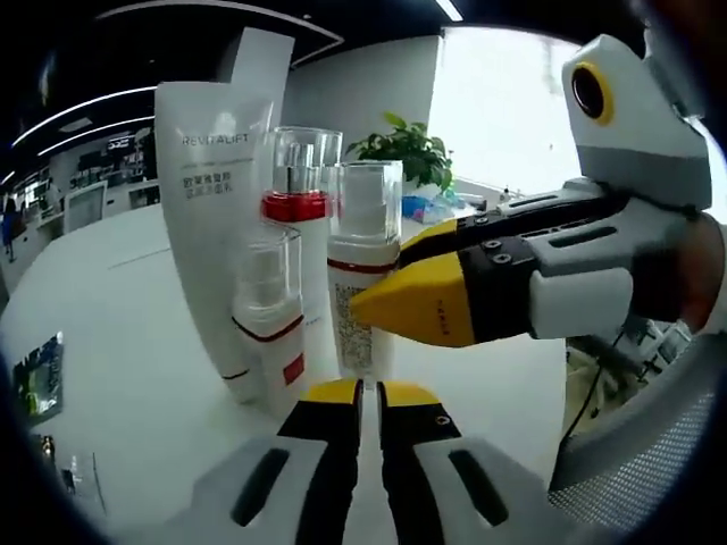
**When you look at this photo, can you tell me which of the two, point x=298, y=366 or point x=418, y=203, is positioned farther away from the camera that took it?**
Point x=418, y=203.

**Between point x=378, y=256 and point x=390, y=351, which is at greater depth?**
Point x=390, y=351.

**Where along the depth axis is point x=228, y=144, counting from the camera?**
80 millimetres.

